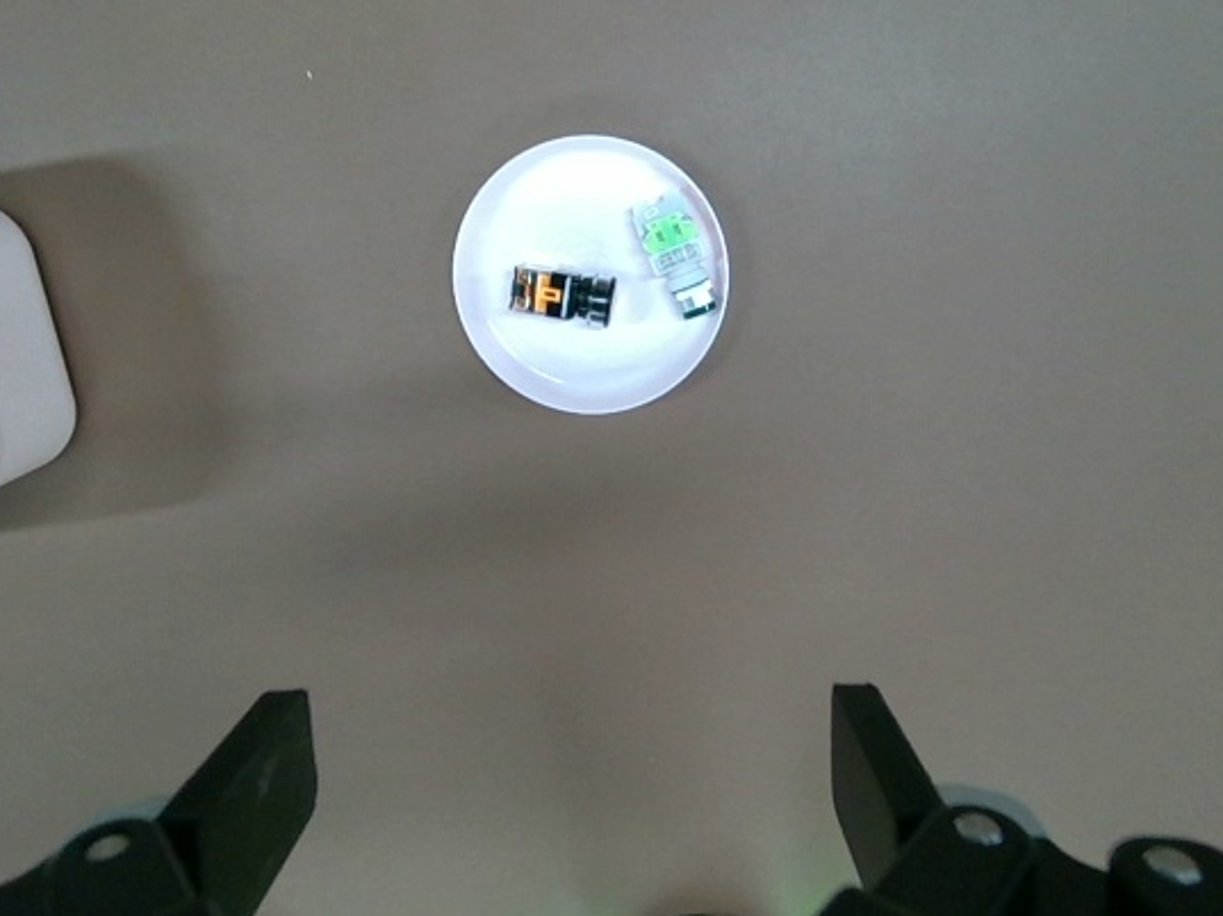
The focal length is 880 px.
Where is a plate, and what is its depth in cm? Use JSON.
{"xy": [581, 374], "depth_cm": 61.0}
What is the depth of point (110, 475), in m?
0.659
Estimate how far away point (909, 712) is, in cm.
64.7
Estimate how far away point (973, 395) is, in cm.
60.0
